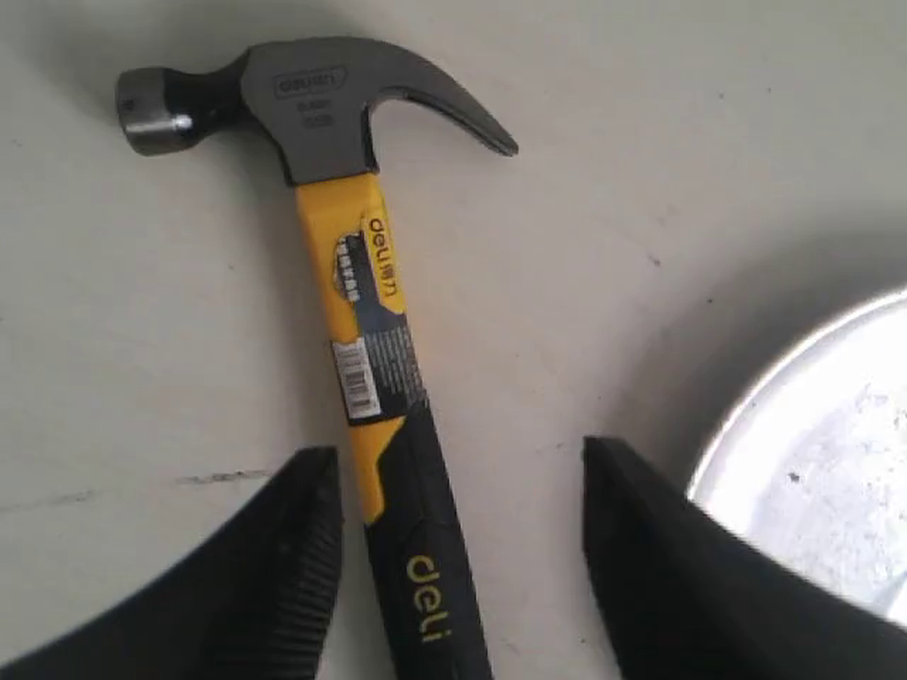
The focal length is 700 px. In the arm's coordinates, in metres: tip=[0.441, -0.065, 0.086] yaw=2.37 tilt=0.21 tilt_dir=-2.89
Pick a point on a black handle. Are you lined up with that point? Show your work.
Black handle: pixel (417, 548)
Where the gripper would land: (422, 361)
Offset right in the picture ~ -0.002 m
Offset up in the picture ~ -0.055 m
Picture right, in the arm's axes = (cos(yaw), sin(yaw)) = (cos(2.37), sin(2.37)) = (-0.717, 0.697)
Picture up, in the arm's axes = (-sin(yaw), cos(yaw)) = (-0.697, -0.717)
Move = offset right * picture right + offset up * picture up = -0.002 * (-0.717, 0.697) + (-0.055) * (-0.697, -0.717) = (0.040, 0.038) m
Goal = tip + move = (0.441, -0.065) + (0.040, 0.038) = (0.481, -0.027) m
Length of the move = sqrt(0.040**2 + 0.038**2) = 0.055 m
Lined up (within 0.02 m)? 0.055 >= 0.02, so no
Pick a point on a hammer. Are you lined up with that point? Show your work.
Hammer: pixel (309, 92)
Where the gripper would land: (422, 361)
Offset right in the picture ~ -0.030 m
Offset up in the picture ~ 0.077 m
Picture right, in the arm's axes = (cos(yaw), sin(yaw)) = (cos(2.37), sin(2.37)) = (-0.717, 0.697)
Picture up, in the arm's axes = (-sin(yaw), cos(yaw)) = (-0.697, -0.717)
Move = offset right * picture right + offset up * picture up = -0.030 * (-0.717, 0.697) + 0.077 * (-0.697, -0.717) = (-0.032, -0.076) m
Goal = tip + move = (0.441, -0.065) + (-0.032, -0.076) = (0.409, -0.141) m
Length of the move = sqrt((-0.032)**2 + (-0.076)**2) = 0.082 m
Lined up (within 0.02 m)? 0.082 >= 0.02, so no
